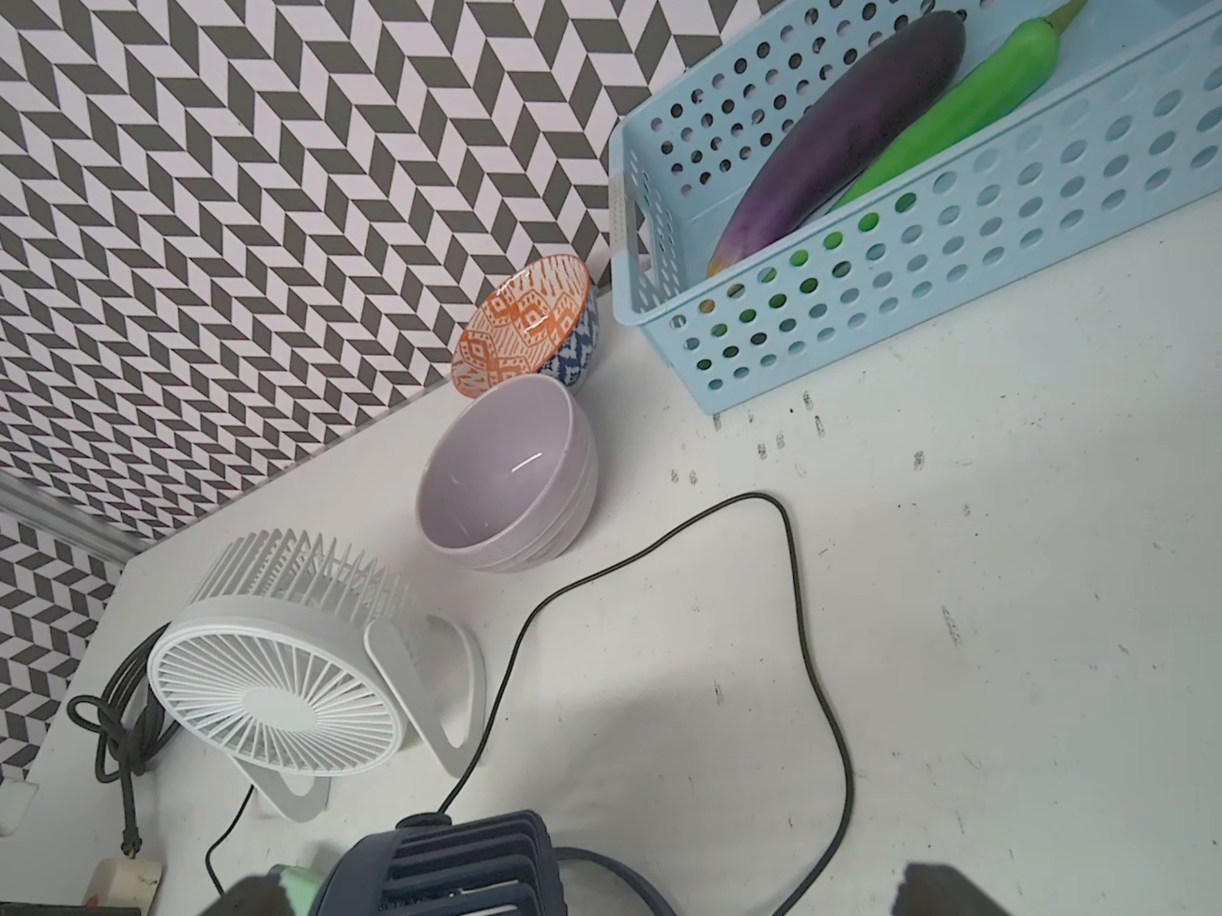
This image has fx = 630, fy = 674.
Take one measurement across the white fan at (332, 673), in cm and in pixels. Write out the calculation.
Actual span ≈ 14.3 cm
Opposite edges: (250, 777), (404, 584)
Apparent span = √((404 - 250)² + (777 - 584)²) = 247 px
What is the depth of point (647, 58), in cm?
39.4
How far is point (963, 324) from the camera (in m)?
0.300
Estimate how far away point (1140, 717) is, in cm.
20.2
